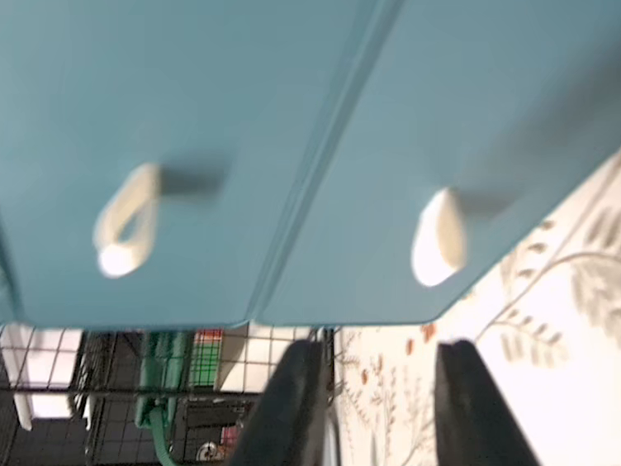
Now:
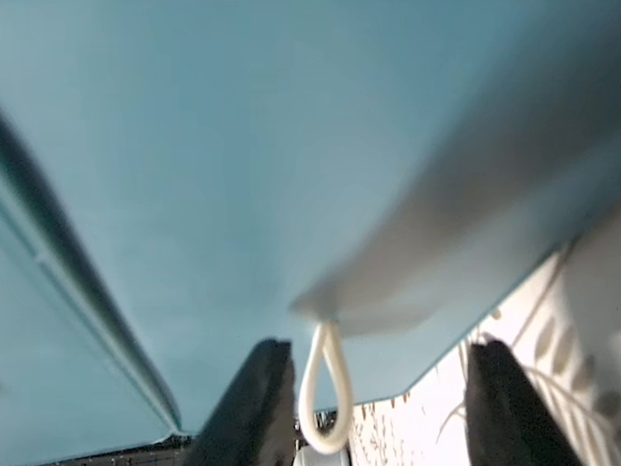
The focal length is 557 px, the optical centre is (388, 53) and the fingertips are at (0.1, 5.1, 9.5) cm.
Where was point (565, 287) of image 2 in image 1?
[619, 182]
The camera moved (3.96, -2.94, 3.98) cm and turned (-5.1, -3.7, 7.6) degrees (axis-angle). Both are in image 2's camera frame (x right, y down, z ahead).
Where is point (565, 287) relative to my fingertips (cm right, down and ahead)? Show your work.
Match in image 1: (619, 182)
Lens distortion: small
With the camera's turn undone = (619, 182) rotated by (5.1, 3.7, -7.6) degrees = (671, 100)
Parallax in y = 100 - 287 = -187 px
Pixels from centre = 100 - 53 = 47 px
Depth = (focal length * move down - pixels from centre * move ahead) / parallax = (557 * (-2.94) - 47 * 3.98) / (-187) = (-1637.58 - 187.06) / (-187) = -1824.64 / (-187) = 9.8 cm
Right of the camera: about 3.1 cm
Down from the camera: about 3.8 cm
From the fingertips = (right, down, depth) - fingertips = (3.1, 3.8, 9.8) - (0.1, 5.1, 9.5) = (3.0, -1.3, 0.3) cm
Between the fingers? maybe
